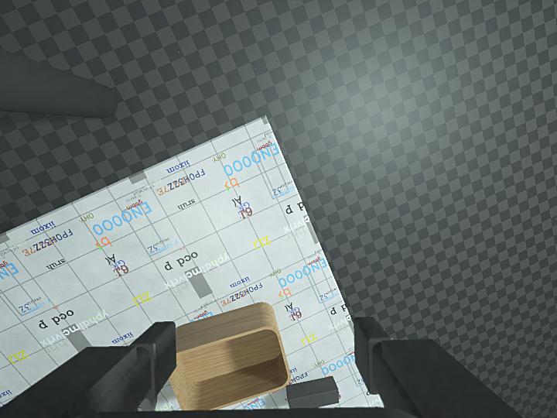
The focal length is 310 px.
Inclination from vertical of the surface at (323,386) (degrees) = 0°
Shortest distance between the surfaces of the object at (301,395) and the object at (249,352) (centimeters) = 4.7 cm
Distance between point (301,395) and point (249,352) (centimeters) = 9.0 cm
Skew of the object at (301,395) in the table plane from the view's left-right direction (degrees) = 5°
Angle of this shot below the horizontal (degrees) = 73°
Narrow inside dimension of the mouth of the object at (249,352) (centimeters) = 8.1 cm
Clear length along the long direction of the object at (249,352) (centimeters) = 12.1 cm
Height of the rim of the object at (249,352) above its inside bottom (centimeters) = 4.6 cm
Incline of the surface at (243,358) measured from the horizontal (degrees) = 0°
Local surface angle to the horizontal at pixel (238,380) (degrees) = 90°
